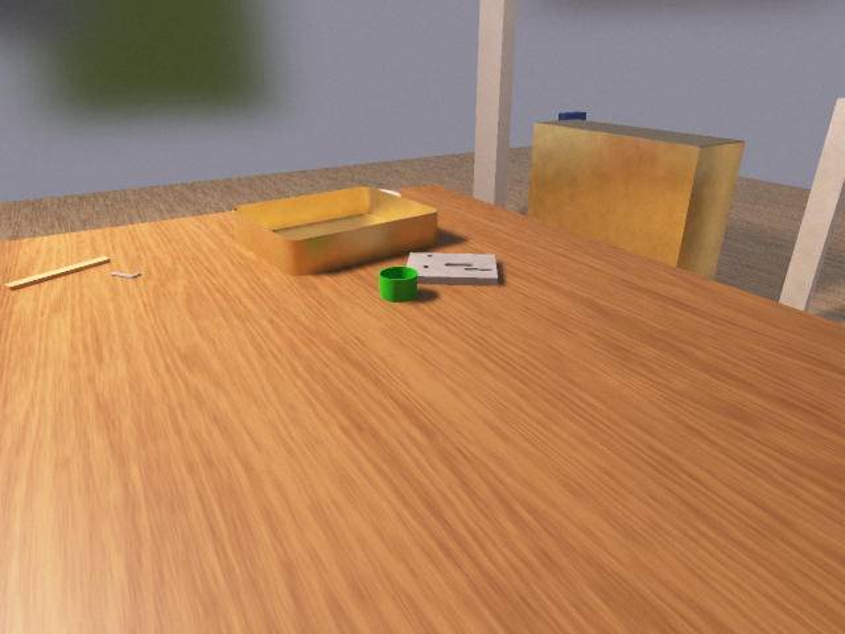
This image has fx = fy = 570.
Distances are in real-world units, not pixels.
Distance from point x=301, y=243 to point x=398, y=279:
17 cm
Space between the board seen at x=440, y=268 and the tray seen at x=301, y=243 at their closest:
4 cm
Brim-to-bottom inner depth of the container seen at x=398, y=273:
3 cm
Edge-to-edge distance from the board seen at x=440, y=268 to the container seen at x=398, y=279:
2 cm
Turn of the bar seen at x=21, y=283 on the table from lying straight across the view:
56 deg
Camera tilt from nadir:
65 deg
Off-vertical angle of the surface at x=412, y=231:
0 deg
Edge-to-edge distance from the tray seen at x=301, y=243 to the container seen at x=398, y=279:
13 cm
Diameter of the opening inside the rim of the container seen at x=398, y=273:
5 cm
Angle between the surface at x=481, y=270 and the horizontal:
1 deg
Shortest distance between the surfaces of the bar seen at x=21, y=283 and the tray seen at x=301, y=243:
22 cm
